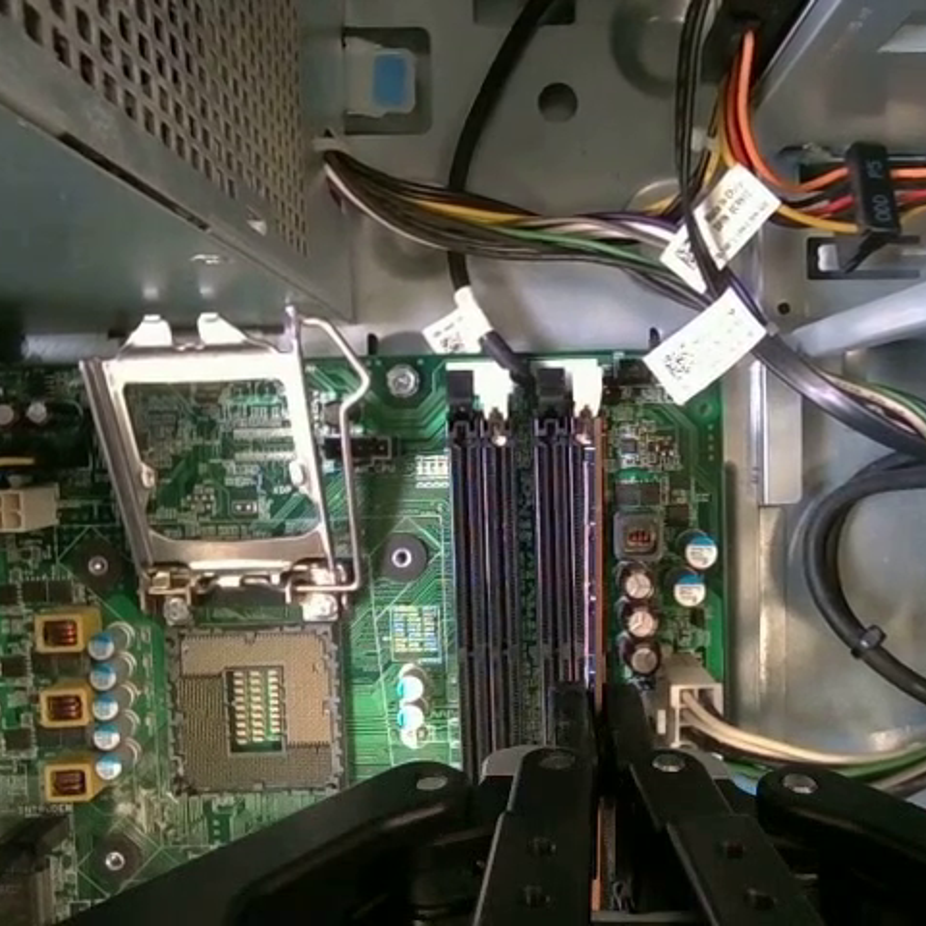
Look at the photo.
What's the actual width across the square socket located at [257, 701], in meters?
0.041 meters or so.
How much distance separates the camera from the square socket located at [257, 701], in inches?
7.5 inches, roughly.
